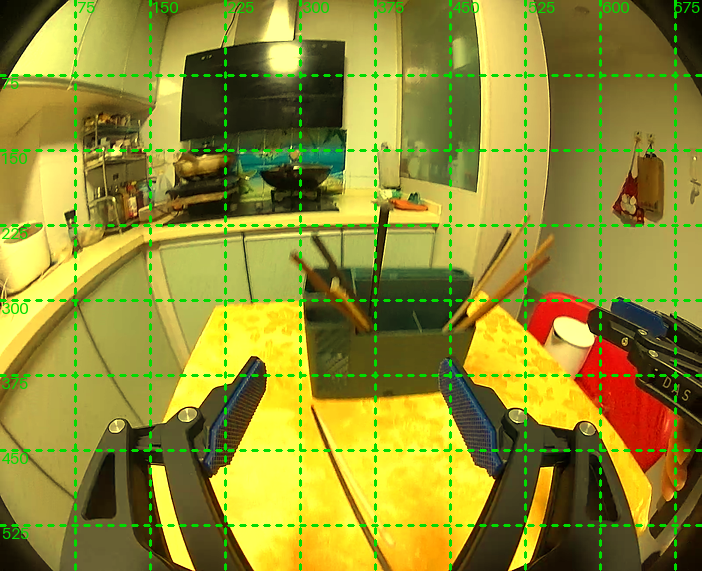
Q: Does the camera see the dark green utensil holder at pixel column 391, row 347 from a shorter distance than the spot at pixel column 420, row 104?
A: yes
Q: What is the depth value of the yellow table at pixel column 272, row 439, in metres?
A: 0.284 m
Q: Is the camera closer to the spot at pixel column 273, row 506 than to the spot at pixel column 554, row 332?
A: yes
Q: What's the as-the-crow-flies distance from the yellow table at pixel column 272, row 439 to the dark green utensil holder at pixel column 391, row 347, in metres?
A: 0.184 m
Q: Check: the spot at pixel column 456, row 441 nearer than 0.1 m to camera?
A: no
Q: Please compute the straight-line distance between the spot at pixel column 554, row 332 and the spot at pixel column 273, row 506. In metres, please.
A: 0.690 m
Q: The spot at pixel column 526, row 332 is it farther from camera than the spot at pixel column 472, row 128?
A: no
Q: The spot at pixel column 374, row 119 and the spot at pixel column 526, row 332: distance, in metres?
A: 1.336 m
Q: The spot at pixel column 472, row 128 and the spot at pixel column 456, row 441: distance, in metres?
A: 0.881 m
